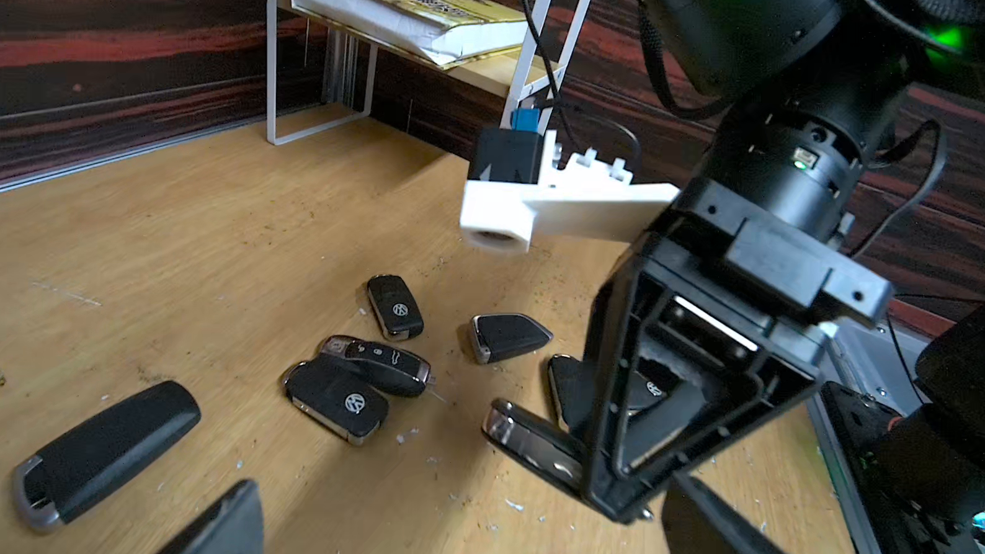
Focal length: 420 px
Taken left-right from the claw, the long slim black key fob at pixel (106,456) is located 18 cm to the left.
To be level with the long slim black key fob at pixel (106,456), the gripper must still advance 8 cm.
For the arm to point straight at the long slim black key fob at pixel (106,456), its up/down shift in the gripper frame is 9 cm down.
